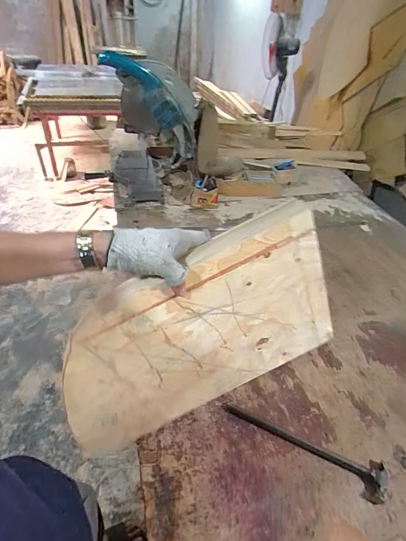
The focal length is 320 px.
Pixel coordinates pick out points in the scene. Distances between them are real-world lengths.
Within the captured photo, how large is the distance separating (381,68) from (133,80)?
1088mm

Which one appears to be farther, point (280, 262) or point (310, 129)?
point (310, 129)

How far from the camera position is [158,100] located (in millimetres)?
1129

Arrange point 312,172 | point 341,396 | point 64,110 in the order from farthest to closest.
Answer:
point 64,110, point 312,172, point 341,396

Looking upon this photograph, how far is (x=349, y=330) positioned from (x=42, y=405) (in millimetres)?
1257

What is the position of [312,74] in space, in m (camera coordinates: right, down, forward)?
(0.767, -1.374, 2.247)

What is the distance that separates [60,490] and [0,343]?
138.3cm

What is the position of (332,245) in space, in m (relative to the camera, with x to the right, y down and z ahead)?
(0.423, -0.081, 1.053)

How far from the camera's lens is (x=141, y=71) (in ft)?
3.600

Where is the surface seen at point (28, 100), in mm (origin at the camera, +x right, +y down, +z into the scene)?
(-1212, -1180, 2233)

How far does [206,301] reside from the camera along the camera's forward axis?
476mm

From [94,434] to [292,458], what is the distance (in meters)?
0.363

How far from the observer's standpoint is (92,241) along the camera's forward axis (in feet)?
1.311

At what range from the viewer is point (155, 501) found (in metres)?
0.540

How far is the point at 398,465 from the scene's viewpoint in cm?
59.2

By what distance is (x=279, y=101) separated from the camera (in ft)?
7.752

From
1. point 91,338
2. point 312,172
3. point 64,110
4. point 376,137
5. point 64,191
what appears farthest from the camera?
point 64,191

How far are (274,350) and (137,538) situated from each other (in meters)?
0.926

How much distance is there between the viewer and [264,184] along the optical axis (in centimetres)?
126.6

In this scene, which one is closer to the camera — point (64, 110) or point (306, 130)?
point (306, 130)

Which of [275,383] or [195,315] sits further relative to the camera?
[275,383]

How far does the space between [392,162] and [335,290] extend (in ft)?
3.375

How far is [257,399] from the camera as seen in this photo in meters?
0.679
